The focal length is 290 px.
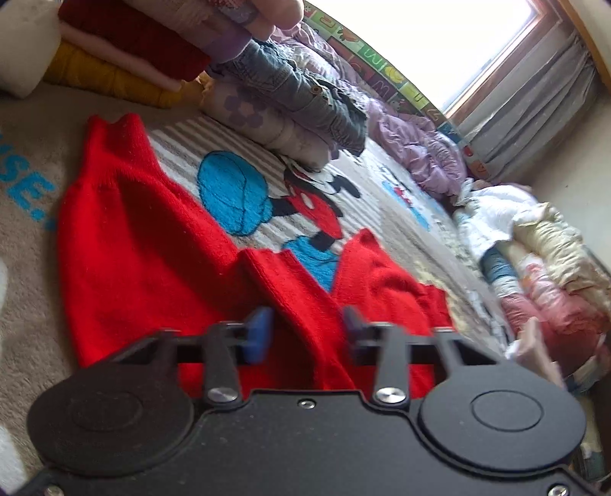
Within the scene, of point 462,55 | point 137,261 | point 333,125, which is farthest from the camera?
point 462,55

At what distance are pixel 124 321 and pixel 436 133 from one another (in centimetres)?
169.4

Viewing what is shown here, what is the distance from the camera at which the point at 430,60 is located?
4.526 ft

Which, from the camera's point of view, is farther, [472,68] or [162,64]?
[472,68]

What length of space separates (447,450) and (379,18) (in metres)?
1.918

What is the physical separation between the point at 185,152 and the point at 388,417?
248 millimetres

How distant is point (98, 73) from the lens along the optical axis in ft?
0.604

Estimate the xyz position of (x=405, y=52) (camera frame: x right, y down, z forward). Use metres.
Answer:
(0.603, -1.190, 1.375)

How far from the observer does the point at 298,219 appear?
281 millimetres

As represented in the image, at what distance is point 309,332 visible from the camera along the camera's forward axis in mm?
137

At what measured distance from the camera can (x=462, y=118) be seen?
4.888 feet

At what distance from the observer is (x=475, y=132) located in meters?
1.486

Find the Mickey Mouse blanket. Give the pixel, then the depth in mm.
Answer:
(244, 191), 252 mm

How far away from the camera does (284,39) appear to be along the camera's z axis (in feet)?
3.668

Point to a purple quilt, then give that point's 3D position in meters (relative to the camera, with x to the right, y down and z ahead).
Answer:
(416, 141), at (0.592, -0.565, 1.387)

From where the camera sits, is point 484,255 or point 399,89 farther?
point 399,89

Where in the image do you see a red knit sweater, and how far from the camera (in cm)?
(145, 244), 13.8 cm

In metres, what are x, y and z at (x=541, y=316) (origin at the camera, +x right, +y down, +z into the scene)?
(0.713, 0.213, 0.628)

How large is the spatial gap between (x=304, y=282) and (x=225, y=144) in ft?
0.638

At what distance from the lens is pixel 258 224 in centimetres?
23.1
